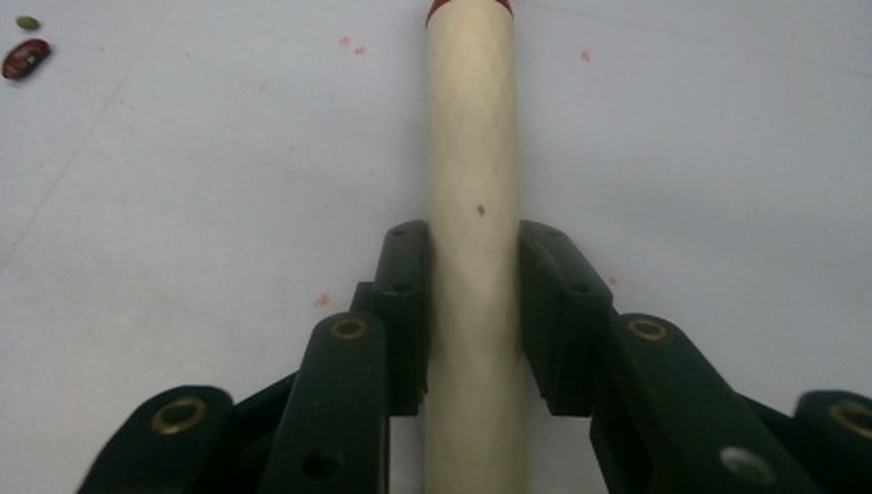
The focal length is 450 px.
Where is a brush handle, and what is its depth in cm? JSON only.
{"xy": [471, 186], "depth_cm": 9.3}
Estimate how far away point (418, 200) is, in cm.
12.4
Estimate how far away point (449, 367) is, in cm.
8.5
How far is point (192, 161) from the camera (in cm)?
12.7
